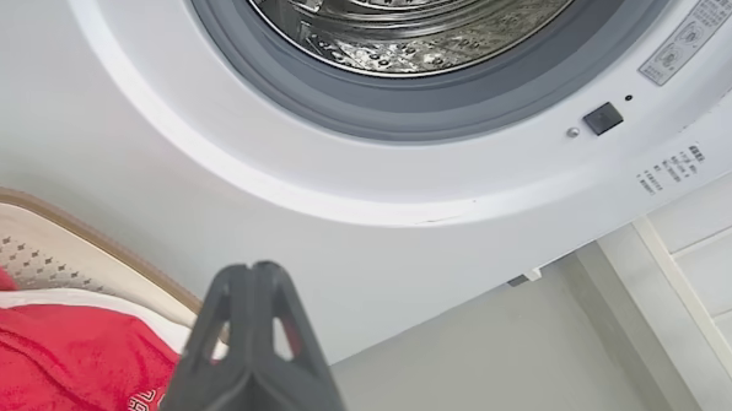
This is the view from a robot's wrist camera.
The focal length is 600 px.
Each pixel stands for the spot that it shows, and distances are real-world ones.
Checking: how far is the spot at (437, 225) from the spot at (183, 84)? Answer: 25.0 cm.
What's the camera-distance offset of the spot at (663, 266) beyond the spot at (183, 84)? Answer: 141.3 cm.
the spot at (635, 34) further from lens than the spot at (445, 357)
Write 1 for yes and 0 for no. Answer: 0
Which is more close to camera, the spot at (0, 198) or the spot at (437, 225)? Answer: The spot at (0, 198).
Is the spot at (711, 12) more distant from the camera than 60 cm? Write 1 for yes and 0 for no. Answer: 0
Next, the distance between the spot at (445, 357) and the spot at (0, 198). Answer: 82.8 cm.
